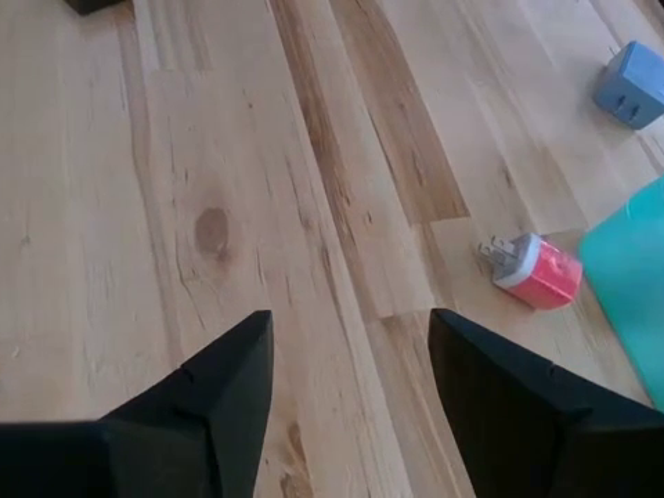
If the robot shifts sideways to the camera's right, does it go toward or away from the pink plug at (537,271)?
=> toward
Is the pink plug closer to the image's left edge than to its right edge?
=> no
